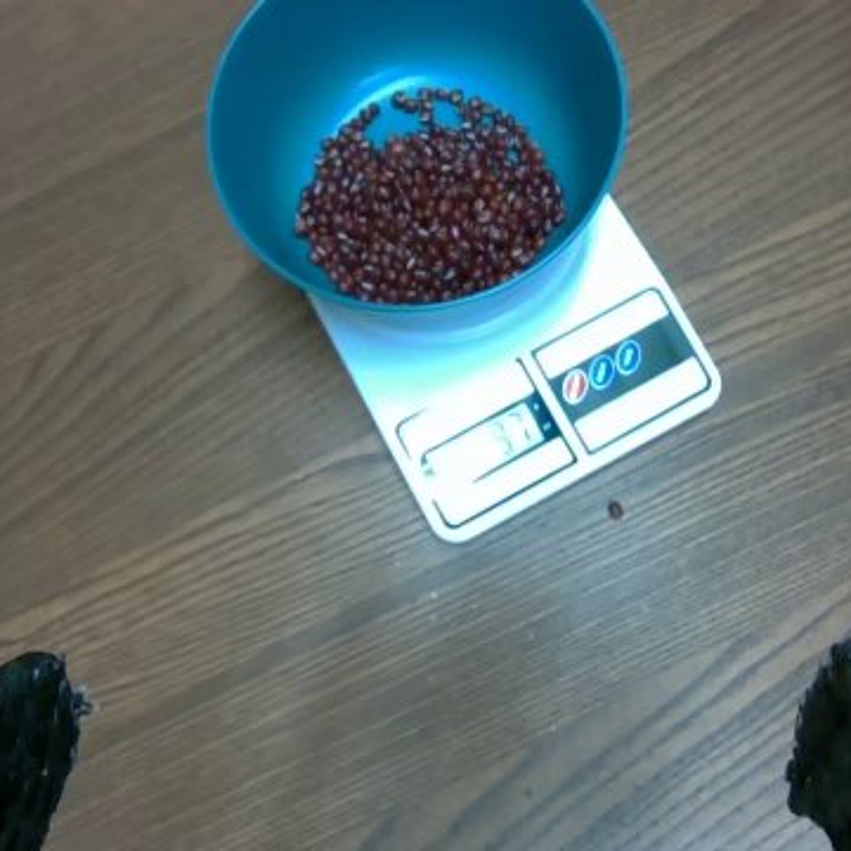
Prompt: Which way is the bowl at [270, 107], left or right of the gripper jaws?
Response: left

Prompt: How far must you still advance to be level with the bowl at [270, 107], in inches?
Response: approx. 11.8 inches

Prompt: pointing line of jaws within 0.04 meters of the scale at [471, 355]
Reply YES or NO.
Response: NO

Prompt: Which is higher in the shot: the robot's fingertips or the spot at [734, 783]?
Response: the robot's fingertips

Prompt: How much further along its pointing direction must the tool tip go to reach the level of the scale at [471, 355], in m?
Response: approx. 0.270 meters

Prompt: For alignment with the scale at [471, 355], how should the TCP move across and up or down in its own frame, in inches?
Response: right: 0.4 inches, down: 2.3 inches

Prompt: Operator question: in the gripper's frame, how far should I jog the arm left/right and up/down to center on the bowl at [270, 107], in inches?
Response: left: 3.2 inches, up: 2.0 inches

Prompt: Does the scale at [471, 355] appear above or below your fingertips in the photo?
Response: above

